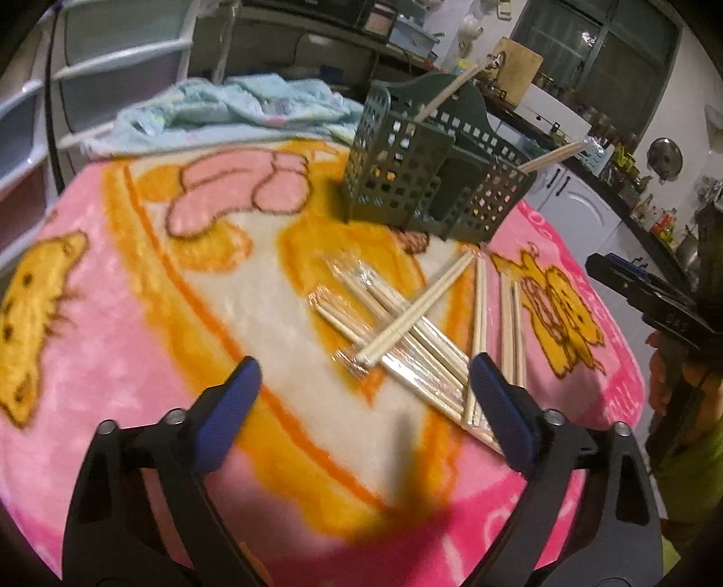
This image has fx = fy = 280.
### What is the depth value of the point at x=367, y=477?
11.7 cm

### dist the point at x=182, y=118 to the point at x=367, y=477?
41.9 cm

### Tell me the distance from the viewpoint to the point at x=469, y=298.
23.5 cm

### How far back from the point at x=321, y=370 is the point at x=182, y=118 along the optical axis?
10.8 cm

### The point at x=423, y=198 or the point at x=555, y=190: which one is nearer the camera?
The point at x=423, y=198

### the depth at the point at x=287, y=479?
10.5 cm

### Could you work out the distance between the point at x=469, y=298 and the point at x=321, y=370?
15.1 cm

